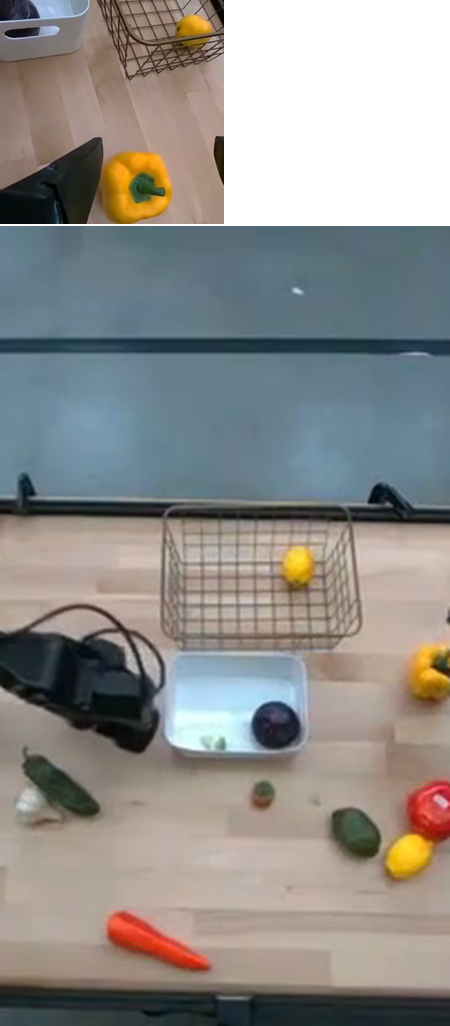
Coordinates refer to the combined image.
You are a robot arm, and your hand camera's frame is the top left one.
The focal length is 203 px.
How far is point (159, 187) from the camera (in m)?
0.187
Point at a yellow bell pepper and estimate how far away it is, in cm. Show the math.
Location: (135, 186)
Endpoints: (101, 191), (169, 181)
Apparent size = √((169 − 101)² + (191 − 181)²) = 69 px
Physical size ≈ 6.9 cm
Depth = focal length × physical size ÷ apparent size = 203 × 6.9 ÷ 69 = 20.3 cm
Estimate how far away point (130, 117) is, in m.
0.294
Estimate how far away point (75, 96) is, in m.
0.282
